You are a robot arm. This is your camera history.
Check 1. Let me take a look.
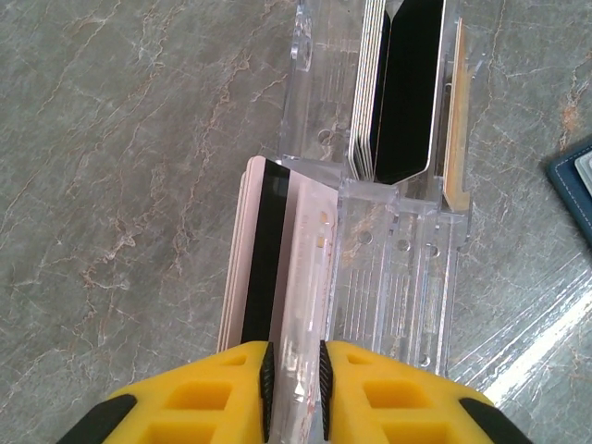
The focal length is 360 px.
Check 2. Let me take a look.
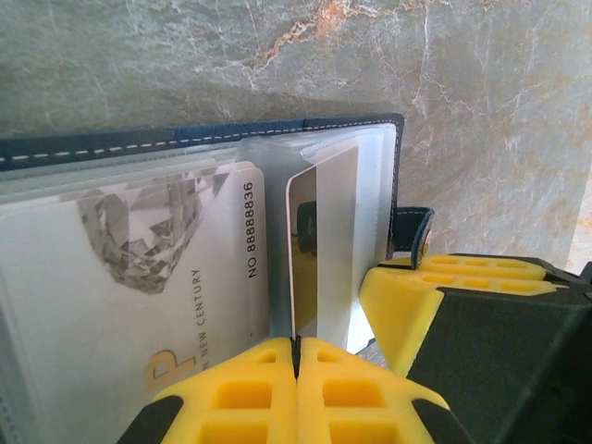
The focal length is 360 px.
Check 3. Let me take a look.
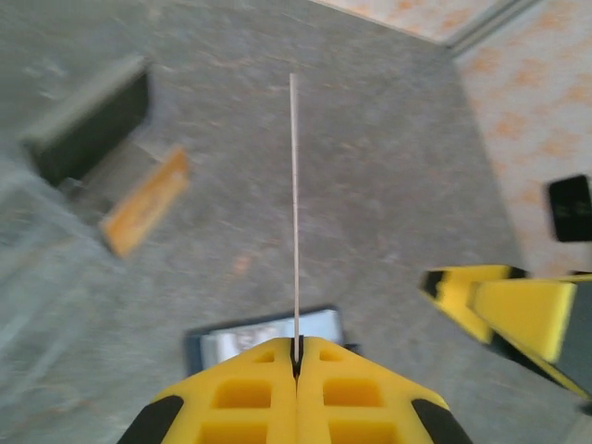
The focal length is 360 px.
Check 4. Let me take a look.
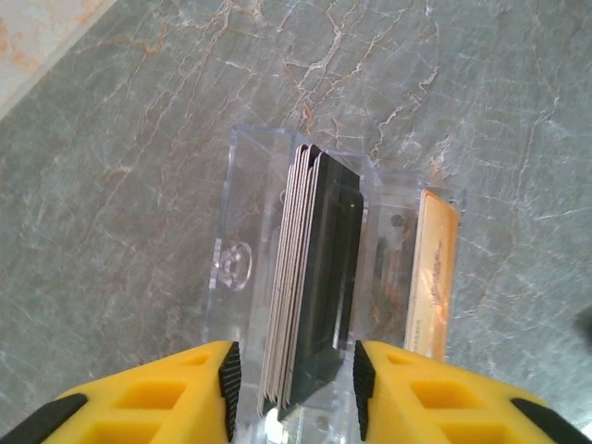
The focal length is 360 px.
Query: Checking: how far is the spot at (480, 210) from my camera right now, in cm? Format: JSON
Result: {"value_cm": 20.3}
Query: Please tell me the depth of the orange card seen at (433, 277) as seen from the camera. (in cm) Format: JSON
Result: {"value_cm": 17.2}
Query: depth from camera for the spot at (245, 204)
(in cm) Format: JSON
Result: {"value_cm": 22.8}
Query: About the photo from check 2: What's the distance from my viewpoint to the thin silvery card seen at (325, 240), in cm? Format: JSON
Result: {"value_cm": 12.4}
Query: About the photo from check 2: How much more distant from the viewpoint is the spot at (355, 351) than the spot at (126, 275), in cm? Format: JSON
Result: {"value_cm": 8.2}
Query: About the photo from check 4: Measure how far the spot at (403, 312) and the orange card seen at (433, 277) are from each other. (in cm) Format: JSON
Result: {"value_cm": 4.0}
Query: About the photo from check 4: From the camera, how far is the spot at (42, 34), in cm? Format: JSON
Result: {"value_cm": 26.5}
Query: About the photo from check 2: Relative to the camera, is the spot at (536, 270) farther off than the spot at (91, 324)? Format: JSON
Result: {"value": true}
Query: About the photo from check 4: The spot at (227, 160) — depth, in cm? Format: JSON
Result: {"value_cm": 23.3}
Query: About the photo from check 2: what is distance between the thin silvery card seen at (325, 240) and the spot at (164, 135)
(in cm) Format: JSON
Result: {"value_cm": 6.2}
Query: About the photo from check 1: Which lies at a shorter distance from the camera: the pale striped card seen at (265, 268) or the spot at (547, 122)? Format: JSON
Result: {"value": "pale striped card seen at (265, 268)"}
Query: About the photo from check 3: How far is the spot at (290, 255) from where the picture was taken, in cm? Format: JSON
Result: {"value_cm": 36.5}
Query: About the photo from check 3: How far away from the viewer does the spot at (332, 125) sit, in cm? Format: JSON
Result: {"value_cm": 45.4}
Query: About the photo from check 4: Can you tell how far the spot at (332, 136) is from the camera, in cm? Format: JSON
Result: {"value_cm": 22.2}
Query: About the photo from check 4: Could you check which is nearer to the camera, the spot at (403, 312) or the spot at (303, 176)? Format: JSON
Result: {"value": "spot at (303, 176)"}
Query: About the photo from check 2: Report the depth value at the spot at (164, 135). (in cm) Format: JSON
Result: {"value_cm": 8.7}
